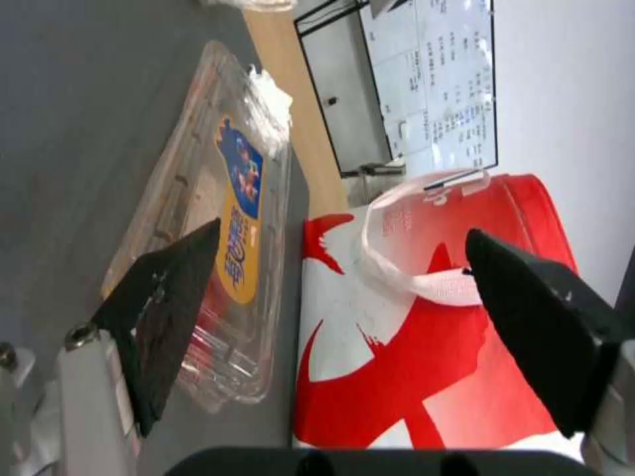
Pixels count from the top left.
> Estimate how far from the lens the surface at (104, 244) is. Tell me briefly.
Somewhere near 17.5 cm.
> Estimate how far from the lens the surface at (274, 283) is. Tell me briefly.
Somewhere near 35.9 cm.
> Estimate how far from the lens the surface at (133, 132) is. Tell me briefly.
Somewhere near 20.8 cm.
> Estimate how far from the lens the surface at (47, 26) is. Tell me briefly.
Somewhere near 16.5 cm.
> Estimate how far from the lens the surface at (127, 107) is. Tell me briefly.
Somewhere near 20.6 cm.
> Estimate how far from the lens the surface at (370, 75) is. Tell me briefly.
Somewhere near 308.5 cm.
